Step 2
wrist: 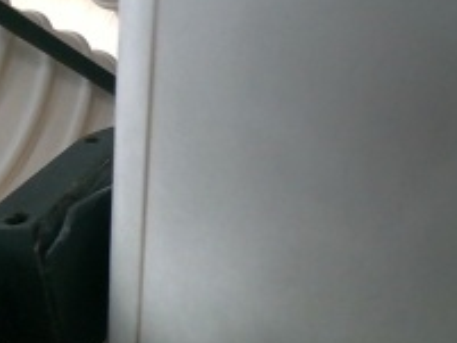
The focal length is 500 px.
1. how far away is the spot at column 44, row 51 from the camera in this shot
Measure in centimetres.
17.0 cm.
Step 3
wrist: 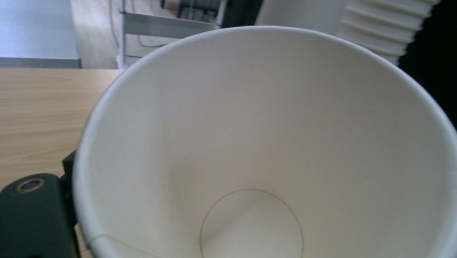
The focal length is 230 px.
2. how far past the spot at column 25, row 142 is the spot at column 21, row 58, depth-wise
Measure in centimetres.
116.1 cm.
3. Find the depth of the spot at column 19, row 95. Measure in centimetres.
29.6 cm.
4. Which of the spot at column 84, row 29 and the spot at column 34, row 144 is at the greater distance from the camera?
The spot at column 84, row 29.
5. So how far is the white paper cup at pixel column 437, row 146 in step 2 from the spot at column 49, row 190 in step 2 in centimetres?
5.8 cm.
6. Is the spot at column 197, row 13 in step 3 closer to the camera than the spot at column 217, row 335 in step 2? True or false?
False.
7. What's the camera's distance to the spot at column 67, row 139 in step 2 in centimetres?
18.1 cm.
